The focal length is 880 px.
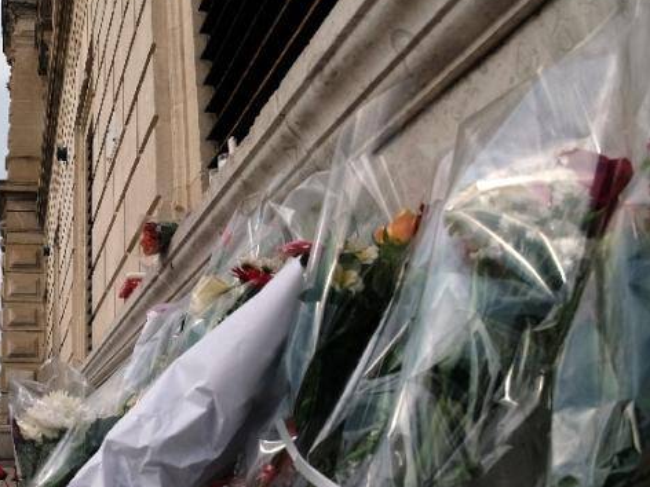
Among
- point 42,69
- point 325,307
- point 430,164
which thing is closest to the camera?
point 325,307

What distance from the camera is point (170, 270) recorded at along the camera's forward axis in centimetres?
516

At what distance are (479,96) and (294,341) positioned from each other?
81 cm

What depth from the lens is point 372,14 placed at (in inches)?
96.4

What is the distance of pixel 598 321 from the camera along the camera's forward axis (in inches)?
45.2

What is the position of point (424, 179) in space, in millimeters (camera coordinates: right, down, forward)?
(252, -160, 2265)

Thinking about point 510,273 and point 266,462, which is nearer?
point 510,273

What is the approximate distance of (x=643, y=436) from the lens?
3.51 feet

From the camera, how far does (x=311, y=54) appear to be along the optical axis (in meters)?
2.92

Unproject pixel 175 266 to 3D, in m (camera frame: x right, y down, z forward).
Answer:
(-0.86, 0.13, 5.02)

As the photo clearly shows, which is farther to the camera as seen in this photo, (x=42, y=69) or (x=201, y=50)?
(x=42, y=69)

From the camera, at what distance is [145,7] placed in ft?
23.5

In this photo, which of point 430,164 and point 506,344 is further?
point 430,164

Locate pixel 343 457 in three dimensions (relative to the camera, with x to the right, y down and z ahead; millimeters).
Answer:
(30, 349, 1417)

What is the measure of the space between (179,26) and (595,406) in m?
5.96

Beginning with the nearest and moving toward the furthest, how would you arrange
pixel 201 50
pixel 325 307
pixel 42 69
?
pixel 325 307
pixel 201 50
pixel 42 69

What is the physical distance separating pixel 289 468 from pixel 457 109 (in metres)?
0.99

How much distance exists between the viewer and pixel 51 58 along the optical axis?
20.1 m

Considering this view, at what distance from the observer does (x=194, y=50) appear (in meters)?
6.18

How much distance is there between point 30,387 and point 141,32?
195 inches

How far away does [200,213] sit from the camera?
4.49m

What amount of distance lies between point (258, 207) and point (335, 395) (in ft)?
4.35

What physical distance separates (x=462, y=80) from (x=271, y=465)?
1.06m
